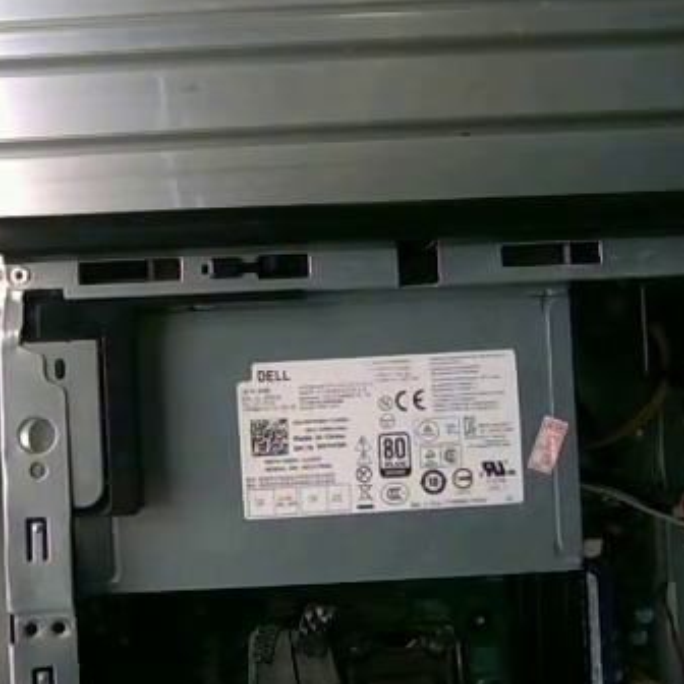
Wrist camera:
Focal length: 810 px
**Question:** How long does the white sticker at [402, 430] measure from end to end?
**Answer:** around 76 millimetres

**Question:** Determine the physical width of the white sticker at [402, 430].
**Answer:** around 41 millimetres

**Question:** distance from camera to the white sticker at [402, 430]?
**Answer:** around 219 millimetres

